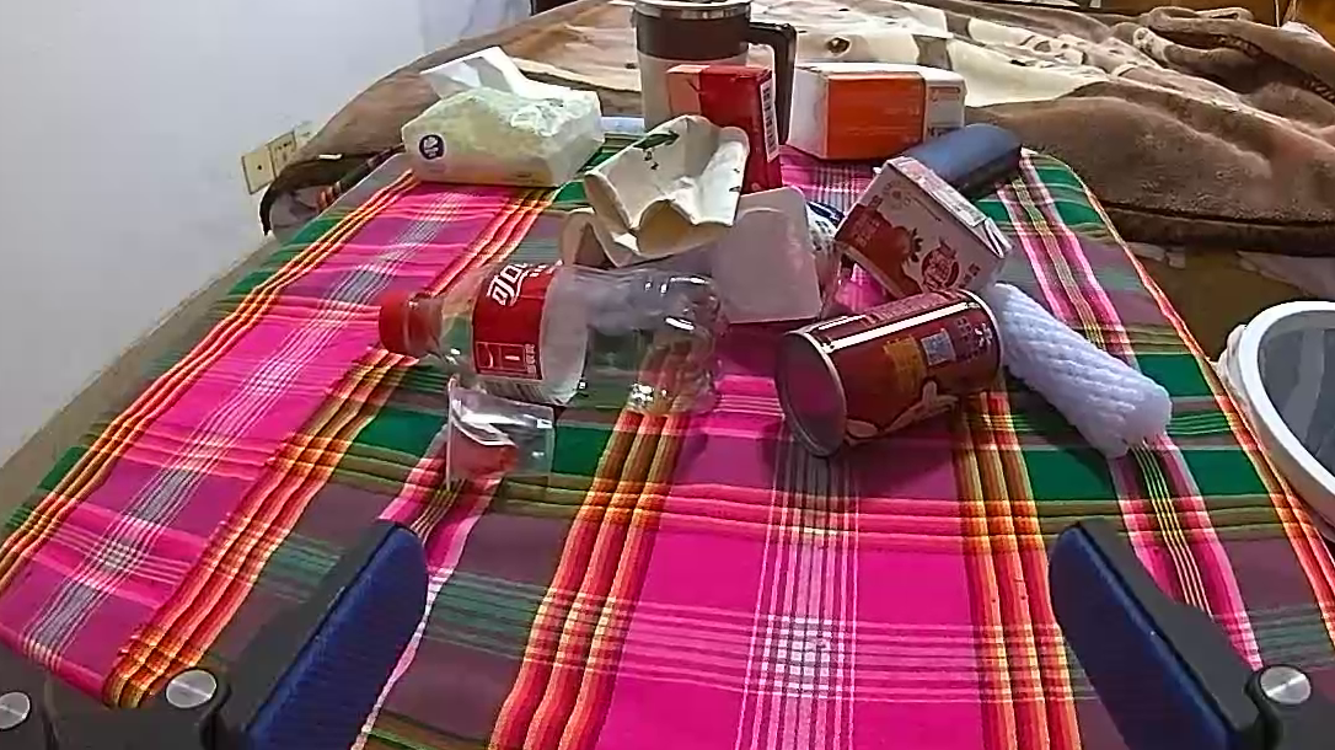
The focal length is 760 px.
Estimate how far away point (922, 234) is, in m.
0.341
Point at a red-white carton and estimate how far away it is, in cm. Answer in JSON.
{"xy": [923, 232], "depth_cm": 34.1}
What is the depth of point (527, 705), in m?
0.192
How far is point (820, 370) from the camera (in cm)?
27.5
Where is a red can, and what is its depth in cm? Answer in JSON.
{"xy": [893, 368], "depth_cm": 27.7}
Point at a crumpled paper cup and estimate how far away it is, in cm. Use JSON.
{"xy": [671, 183], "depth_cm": 38.3}
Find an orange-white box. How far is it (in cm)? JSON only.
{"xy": [880, 110], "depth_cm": 55.3}
